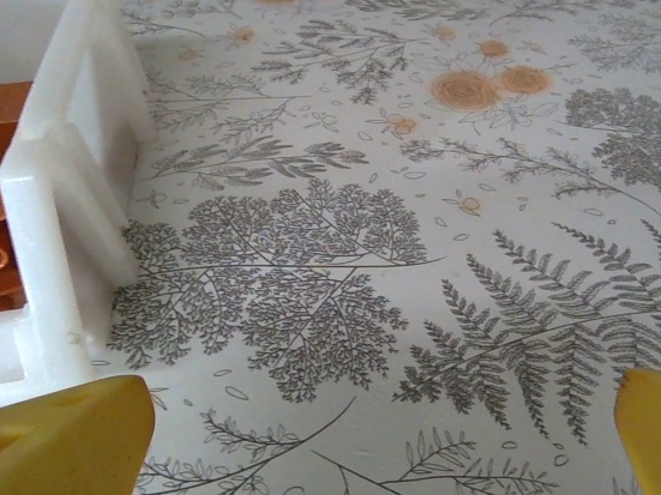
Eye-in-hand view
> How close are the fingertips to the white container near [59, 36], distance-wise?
17.2cm.
